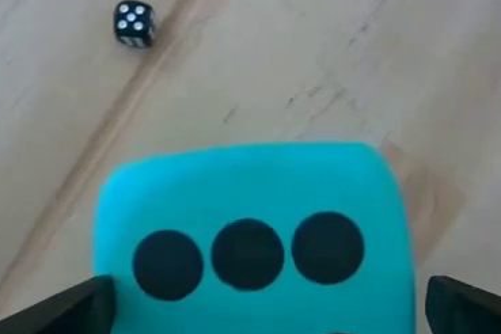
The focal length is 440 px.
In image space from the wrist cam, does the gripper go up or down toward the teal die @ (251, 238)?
Up
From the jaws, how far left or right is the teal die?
Left 0.006 m
